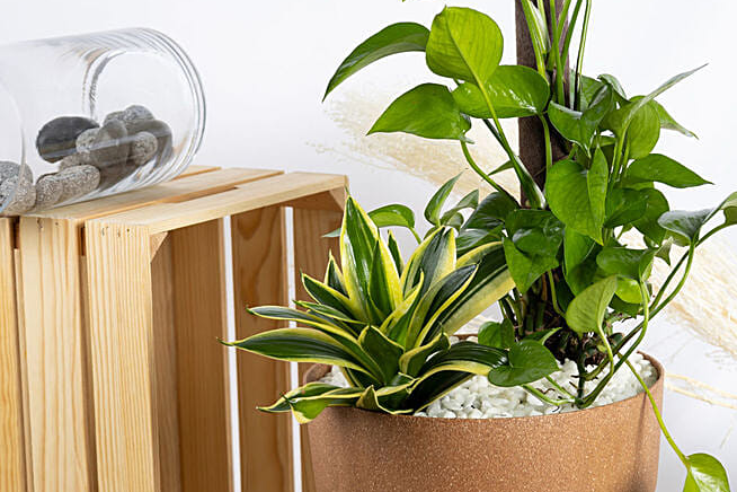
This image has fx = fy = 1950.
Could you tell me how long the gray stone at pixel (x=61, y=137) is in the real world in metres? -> 0.05
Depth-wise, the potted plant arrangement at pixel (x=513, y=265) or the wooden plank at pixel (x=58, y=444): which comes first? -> potted plant arrangement
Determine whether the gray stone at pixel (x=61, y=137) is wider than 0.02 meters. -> yes
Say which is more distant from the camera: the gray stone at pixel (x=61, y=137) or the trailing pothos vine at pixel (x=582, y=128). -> gray stone
